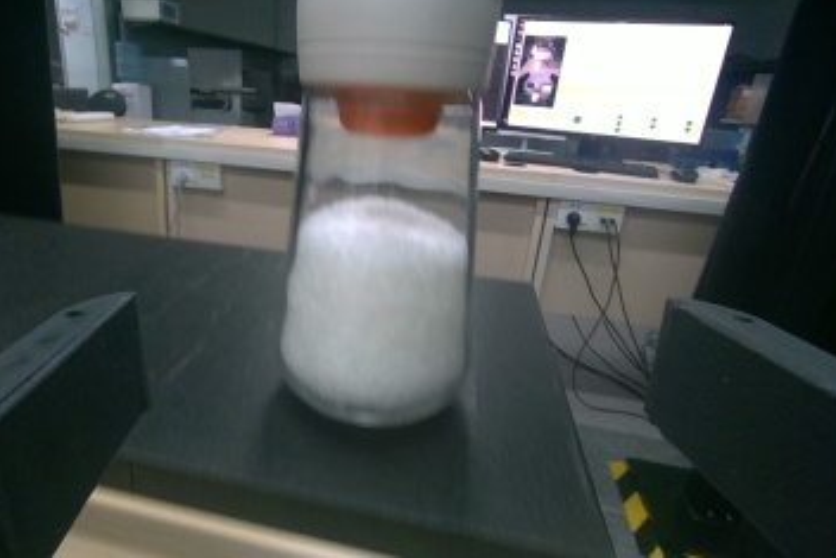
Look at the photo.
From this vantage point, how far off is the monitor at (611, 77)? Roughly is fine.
The camera is 62 in from the monitor at (611, 77).

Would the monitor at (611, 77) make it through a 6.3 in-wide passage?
No.

